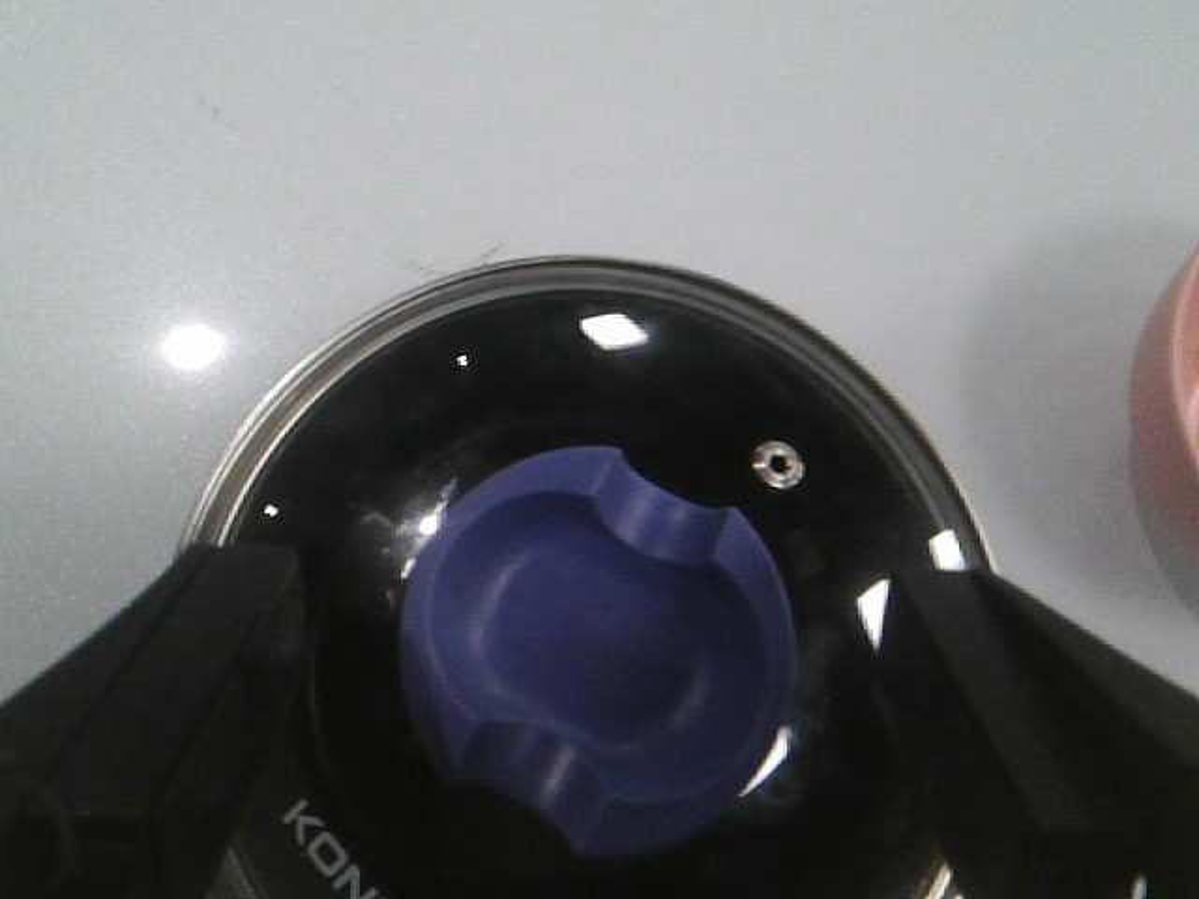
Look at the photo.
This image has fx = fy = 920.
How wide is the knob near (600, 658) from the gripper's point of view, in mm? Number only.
58
